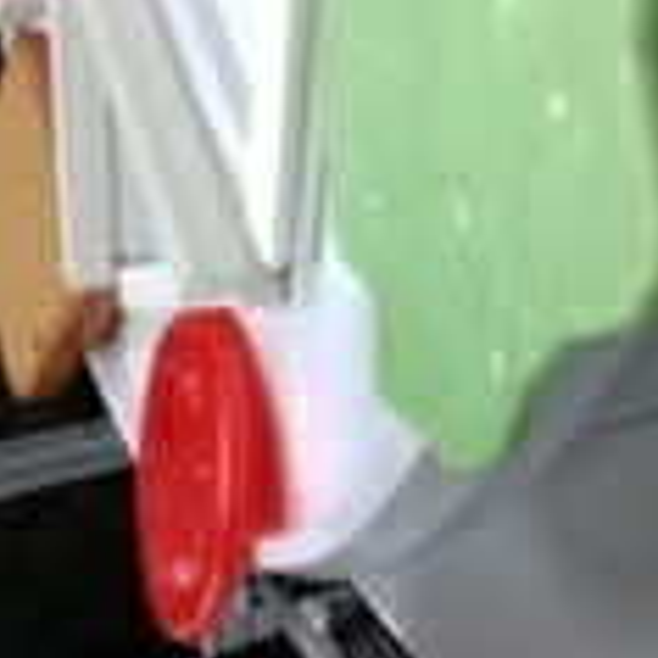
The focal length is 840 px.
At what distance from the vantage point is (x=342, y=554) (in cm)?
12.4

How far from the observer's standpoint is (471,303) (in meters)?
0.076

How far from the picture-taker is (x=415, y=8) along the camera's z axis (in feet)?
0.272

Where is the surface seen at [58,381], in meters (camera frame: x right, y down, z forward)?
(-0.082, 0.016, 0.261)

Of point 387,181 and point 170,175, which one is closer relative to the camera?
point 387,181

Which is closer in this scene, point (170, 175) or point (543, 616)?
point (170, 175)

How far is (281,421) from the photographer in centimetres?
15.4

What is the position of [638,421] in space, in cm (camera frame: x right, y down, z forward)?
(7.1, 2.1, 19.1)

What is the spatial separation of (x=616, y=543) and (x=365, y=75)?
15.2cm

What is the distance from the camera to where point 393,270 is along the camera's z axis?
93 mm

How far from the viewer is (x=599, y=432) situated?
0.203 metres

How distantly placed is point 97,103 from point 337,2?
0.315ft

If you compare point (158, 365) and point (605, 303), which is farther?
point (158, 365)

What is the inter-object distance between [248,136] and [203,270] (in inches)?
0.96

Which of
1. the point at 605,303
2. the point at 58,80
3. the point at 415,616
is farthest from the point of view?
the point at 415,616

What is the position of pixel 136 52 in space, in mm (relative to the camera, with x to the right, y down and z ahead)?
(-32, -45, 143)

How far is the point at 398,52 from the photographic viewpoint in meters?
0.087

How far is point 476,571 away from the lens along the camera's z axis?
0.260m

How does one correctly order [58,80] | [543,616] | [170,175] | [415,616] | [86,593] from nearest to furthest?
[170,175] → [58,80] → [543,616] → [415,616] → [86,593]

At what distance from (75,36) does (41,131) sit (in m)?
0.062

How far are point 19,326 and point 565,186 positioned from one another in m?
0.231

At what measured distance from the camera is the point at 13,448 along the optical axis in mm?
515
